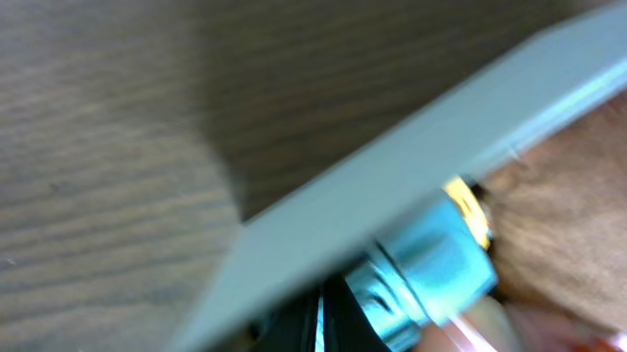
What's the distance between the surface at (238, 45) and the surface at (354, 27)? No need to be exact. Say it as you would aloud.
six centimetres
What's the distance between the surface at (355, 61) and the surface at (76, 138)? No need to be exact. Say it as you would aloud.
fifteen centimetres
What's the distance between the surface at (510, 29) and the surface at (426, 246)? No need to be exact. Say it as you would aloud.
fourteen centimetres
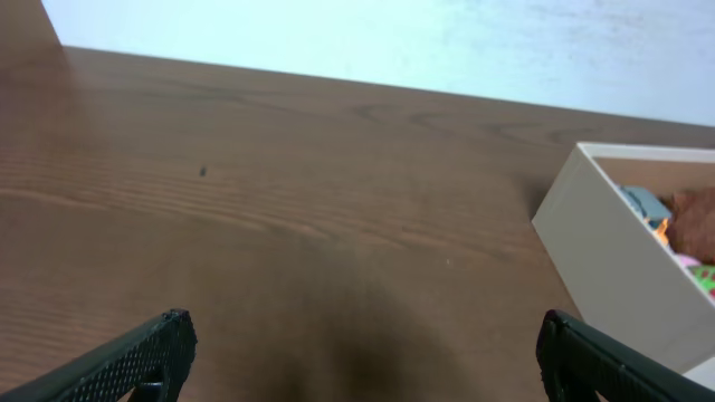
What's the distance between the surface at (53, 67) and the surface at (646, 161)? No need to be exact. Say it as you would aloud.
seventy-nine centimetres
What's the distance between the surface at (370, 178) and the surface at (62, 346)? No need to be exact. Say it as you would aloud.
thirty-one centimetres
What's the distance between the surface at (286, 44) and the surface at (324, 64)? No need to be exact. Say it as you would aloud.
seven centimetres
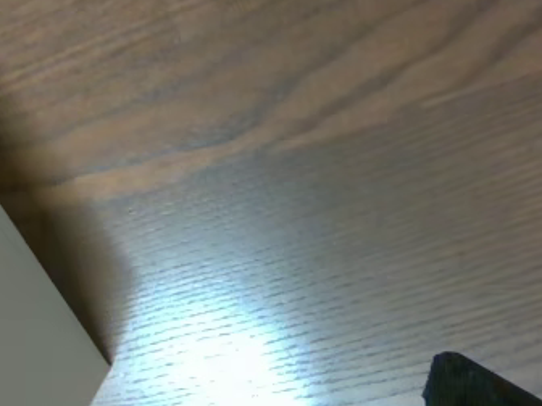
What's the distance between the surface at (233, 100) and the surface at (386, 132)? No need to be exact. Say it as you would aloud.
eight centimetres
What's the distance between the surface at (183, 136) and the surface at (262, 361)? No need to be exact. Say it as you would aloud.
fourteen centimetres
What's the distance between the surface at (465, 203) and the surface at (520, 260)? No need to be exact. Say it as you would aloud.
four centimetres
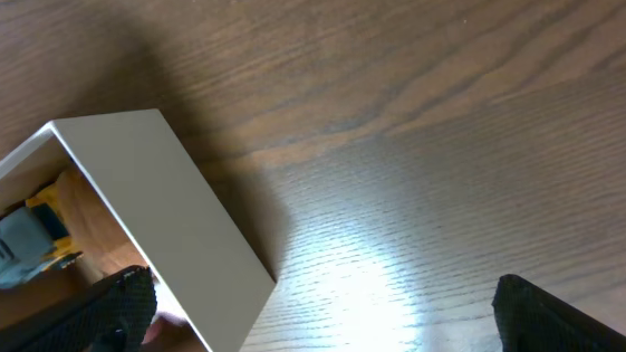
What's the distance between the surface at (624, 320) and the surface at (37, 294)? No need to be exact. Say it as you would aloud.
forty-nine centimetres
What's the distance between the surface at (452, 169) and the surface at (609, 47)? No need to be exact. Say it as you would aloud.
thirteen centimetres
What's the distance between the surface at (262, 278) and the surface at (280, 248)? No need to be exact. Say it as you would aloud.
three centimetres
